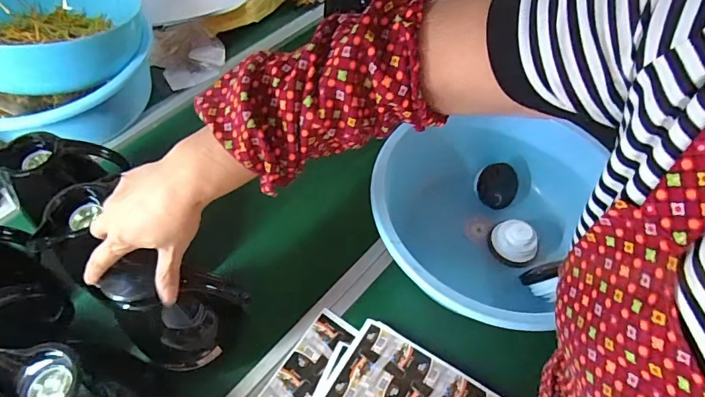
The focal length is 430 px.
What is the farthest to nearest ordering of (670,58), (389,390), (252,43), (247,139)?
(252,43)
(389,390)
(247,139)
(670,58)

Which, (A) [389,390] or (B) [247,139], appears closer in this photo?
(B) [247,139]

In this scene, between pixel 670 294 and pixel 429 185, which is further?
pixel 429 185

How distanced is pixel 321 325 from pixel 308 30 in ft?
2.51

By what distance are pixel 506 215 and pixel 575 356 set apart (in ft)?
1.49

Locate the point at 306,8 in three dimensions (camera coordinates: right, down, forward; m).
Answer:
(-0.117, -0.482, 1.093)

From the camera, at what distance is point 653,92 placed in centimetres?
24.3

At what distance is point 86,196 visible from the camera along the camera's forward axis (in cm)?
54.7

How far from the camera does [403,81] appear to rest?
32.4 cm

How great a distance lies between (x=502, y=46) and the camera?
30.9 cm

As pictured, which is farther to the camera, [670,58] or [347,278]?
[347,278]

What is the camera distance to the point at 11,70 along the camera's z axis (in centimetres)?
66.1

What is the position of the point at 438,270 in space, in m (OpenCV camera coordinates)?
(0.138, 0.115, 0.690)

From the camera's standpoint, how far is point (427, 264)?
2.280 ft

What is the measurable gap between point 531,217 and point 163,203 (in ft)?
2.00

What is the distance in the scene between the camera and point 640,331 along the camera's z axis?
0.26m

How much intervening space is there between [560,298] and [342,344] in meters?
0.36

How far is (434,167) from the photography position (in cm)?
77.4

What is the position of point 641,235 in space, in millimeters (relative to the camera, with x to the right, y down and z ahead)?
(175, 23, 260)

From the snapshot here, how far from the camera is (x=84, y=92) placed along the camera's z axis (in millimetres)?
742

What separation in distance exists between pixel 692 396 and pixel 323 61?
0.32 meters

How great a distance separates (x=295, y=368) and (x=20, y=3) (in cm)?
88.7

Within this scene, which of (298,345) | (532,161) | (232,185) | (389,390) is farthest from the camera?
(532,161)
